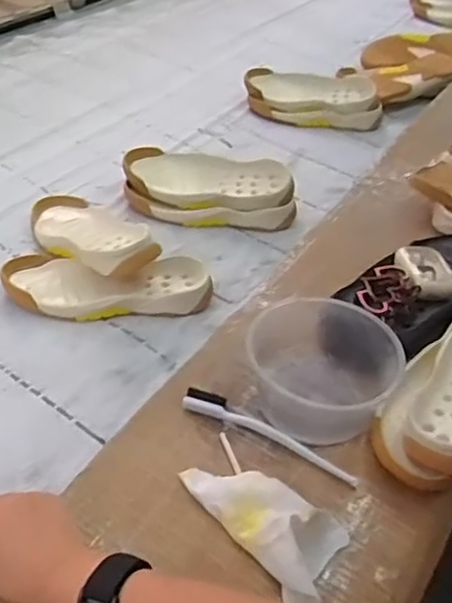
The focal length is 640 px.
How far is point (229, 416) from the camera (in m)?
0.562
